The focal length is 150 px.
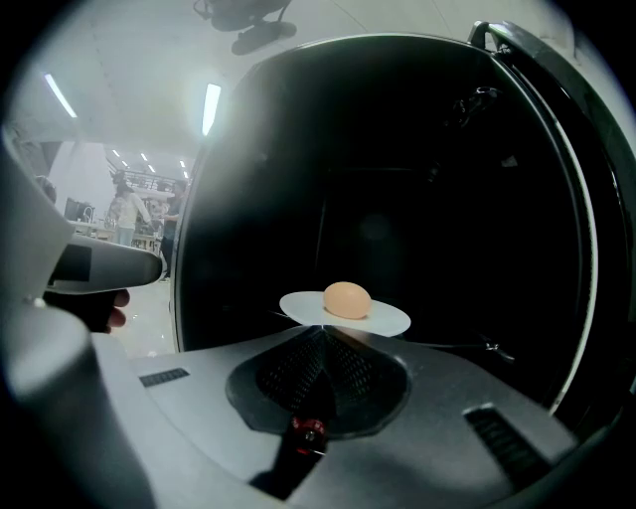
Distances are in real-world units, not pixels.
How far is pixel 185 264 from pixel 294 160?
24.2 cm

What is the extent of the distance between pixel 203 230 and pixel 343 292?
163 mm

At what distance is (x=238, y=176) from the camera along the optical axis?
0.157 meters

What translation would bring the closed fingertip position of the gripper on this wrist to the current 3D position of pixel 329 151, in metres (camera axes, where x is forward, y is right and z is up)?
(0.224, 0.026, 0.304)

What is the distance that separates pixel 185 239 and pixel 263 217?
112mm

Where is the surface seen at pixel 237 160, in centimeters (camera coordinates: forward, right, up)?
(14.8, -10.0, 11.0)

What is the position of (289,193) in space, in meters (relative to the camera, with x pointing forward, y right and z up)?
(0.260, -0.058, 0.108)

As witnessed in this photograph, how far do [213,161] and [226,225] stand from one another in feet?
0.234

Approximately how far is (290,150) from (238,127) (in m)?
0.111

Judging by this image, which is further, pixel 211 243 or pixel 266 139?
pixel 266 139

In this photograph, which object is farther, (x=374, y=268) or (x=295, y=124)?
(x=374, y=268)

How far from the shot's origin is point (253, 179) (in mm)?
179

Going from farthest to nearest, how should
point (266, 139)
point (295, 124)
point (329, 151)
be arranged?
point (329, 151), point (295, 124), point (266, 139)

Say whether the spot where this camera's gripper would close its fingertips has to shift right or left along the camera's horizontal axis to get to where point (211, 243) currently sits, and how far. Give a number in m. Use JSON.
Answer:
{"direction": "left", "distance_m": 0.111}

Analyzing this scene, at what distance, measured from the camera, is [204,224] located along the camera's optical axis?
0.129m

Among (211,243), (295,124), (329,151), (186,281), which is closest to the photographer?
(186,281)

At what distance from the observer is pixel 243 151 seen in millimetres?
153

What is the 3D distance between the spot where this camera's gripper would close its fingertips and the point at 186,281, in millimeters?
127

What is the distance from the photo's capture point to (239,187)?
0.532 ft

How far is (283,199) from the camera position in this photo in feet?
0.807

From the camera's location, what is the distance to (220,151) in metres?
0.125

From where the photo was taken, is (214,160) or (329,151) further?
(329,151)

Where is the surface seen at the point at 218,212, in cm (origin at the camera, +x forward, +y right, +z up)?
(14.3, -11.3, 4.4)

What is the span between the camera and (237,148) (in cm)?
14.3

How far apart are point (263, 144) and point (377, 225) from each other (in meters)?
0.283

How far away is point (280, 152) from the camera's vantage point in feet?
0.695
